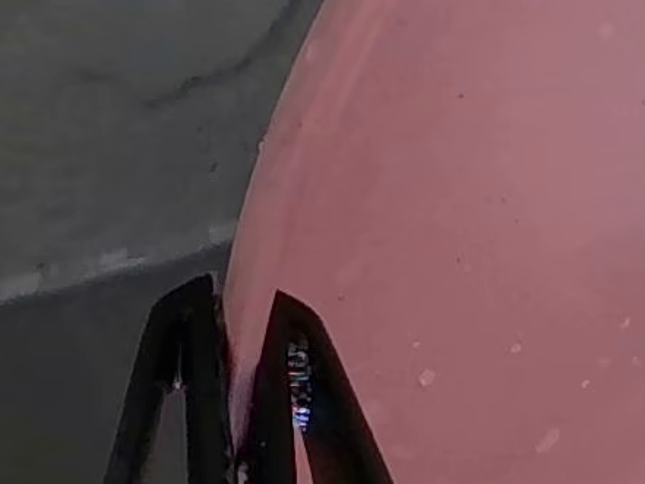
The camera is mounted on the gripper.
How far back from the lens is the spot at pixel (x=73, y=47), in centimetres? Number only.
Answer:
48.5
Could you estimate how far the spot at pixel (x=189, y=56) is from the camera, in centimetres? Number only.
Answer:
52.8
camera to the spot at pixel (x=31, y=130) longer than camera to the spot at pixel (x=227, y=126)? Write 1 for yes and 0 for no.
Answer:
0
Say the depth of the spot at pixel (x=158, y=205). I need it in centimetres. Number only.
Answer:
53.8
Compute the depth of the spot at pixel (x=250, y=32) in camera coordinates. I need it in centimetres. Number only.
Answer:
54.9
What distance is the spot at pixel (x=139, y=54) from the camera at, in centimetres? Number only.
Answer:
50.9
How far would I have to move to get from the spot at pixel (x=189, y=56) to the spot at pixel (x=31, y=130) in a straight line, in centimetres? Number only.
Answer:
9.8
